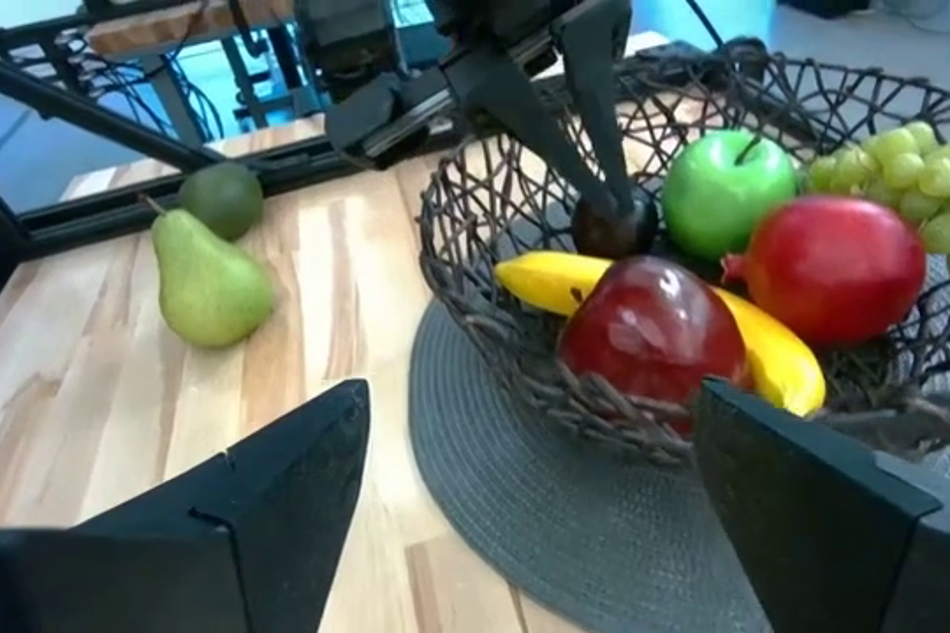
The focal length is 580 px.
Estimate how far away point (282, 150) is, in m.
0.596
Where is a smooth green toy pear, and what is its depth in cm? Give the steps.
Location: (217, 287)
Edge pixels: (163, 321), (221, 239)
Size in the image = sqrt((221 - 163)**2 + (321 - 239)**2) = 100 px
Physical size ~ 6.7 cm
Distance = focal length * physical size / size in the image = 580 * 6.7 / 100 = 38.9 cm
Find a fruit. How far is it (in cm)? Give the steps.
Location: (831, 269)
Edge pixels: (772, 215), (899, 321)
Size in the image = sqrt((899 - 772)**2 + (321 - 215)**2) = 165 px
Physical size ~ 7.9 cm
Distance = focal length * physical size / size in the image = 580 * 7.9 / 165 = 27.8 cm
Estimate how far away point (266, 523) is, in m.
0.066
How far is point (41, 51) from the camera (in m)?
1.472
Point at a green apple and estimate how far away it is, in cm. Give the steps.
Location: (725, 190)
Edge pixels: (674, 242), (770, 139)
Size in the image = sqrt((770 - 674)**2 + (242 - 139)**2) = 141 px
Physical size ~ 8.2 cm
Distance = focal length * physical size / size in the image = 580 * 8.2 / 141 = 33.7 cm
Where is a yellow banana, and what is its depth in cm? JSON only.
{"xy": [549, 278], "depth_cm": 33.2}
